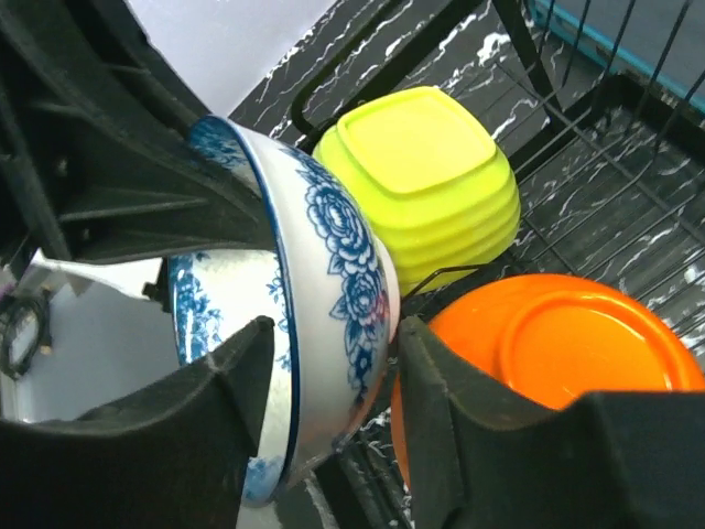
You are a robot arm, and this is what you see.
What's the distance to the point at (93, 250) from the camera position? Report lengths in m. Approximately 0.172 m
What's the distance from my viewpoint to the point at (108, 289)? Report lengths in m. Approximately 0.771 m
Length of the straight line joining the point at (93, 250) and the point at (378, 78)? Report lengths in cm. Approximately 17.2 cm
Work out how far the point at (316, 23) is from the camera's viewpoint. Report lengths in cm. Approximately 68.7 cm
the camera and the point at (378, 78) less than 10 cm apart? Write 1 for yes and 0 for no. 0
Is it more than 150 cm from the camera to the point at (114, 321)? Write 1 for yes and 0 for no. 0
